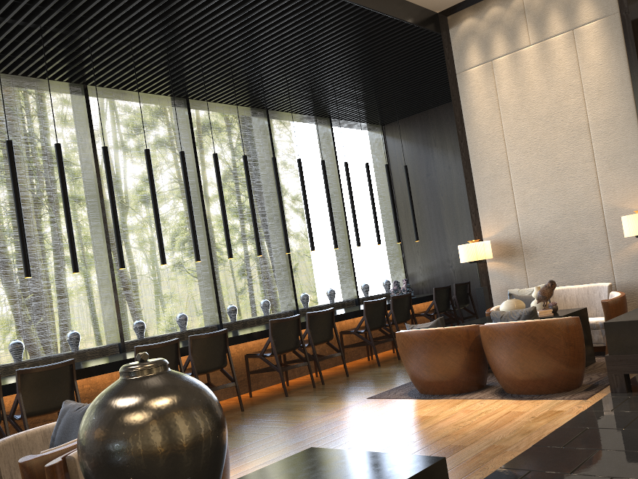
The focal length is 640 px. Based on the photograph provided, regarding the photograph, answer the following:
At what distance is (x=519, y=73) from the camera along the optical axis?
7334mm

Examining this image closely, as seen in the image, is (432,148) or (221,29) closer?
(221,29)

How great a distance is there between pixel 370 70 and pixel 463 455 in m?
6.43

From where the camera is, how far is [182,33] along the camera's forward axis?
6.93m

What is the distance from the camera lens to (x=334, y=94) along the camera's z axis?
9871 mm

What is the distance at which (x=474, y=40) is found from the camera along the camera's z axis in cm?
770

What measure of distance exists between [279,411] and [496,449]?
8.81ft

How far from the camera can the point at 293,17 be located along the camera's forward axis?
697 centimetres

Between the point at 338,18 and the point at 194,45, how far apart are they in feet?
5.35

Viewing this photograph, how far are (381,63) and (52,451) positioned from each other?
7075 millimetres

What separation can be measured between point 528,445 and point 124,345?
5.38 m

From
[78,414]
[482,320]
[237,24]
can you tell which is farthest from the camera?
[237,24]

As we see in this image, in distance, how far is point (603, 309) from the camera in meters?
6.05

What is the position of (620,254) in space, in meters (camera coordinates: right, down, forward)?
(3.15, 0.16, 6.67)

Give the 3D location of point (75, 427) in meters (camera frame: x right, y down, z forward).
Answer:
(-1.24, 0.96, 3.26)

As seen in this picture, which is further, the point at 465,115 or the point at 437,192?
the point at 437,192

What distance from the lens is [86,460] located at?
4.13 feet

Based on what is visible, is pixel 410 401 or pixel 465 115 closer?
pixel 410 401

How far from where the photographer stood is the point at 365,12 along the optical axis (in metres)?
7.09

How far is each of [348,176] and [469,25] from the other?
273 centimetres

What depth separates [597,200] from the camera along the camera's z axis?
6.81 m

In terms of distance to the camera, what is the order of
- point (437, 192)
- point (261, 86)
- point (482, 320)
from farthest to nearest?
1. point (437, 192)
2. point (261, 86)
3. point (482, 320)

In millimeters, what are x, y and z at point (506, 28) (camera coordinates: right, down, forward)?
(2138, -2402, 7419)
